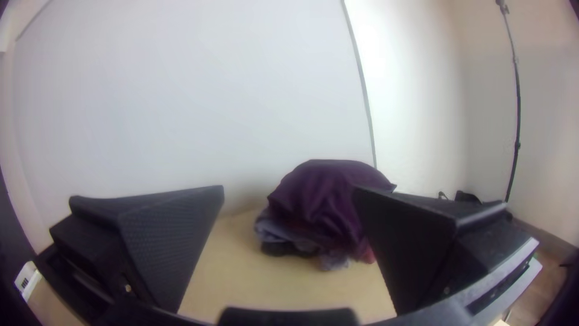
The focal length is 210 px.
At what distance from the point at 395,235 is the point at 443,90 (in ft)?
4.083

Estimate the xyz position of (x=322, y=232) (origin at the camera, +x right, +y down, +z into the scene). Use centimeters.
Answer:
(5.4, 15.8, 32.0)

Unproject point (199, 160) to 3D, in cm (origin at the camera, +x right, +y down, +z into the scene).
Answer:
(-30.4, 7.4, 65.1)

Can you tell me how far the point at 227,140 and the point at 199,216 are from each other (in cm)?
61.5

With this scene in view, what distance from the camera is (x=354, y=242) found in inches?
11.65

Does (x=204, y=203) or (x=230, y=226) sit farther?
(x=230, y=226)

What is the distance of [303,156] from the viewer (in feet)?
2.479

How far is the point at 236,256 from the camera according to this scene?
40.5cm

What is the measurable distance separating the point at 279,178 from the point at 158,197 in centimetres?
69.1

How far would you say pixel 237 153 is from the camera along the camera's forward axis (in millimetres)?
686

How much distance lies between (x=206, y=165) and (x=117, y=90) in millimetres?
430

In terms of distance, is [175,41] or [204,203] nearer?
[204,203]

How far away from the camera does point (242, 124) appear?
674 mm

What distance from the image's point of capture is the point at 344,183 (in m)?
0.367

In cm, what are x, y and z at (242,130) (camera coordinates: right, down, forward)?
(-15.7, -2.8, 67.8)

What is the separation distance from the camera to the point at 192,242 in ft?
0.236

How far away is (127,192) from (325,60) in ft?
2.937

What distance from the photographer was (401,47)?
80.7 centimetres

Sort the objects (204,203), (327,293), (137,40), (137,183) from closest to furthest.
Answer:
(204,203)
(327,293)
(137,40)
(137,183)

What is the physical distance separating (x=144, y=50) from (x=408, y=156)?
1.218 meters

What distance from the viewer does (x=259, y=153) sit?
70.7 cm

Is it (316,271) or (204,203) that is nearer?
(204,203)

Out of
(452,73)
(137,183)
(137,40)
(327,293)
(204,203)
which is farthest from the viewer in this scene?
(452,73)
